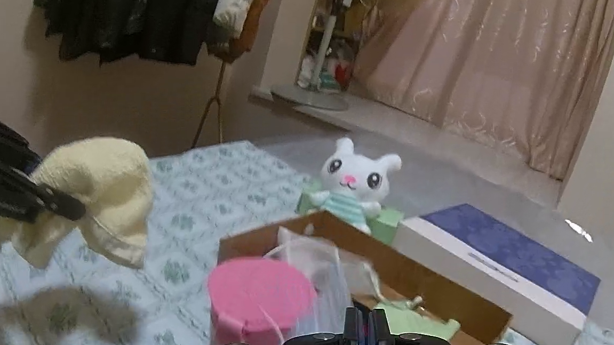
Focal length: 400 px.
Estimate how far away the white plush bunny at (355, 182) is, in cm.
70.7
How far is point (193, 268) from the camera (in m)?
0.511
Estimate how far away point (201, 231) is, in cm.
59.3
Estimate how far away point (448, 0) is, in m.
2.017
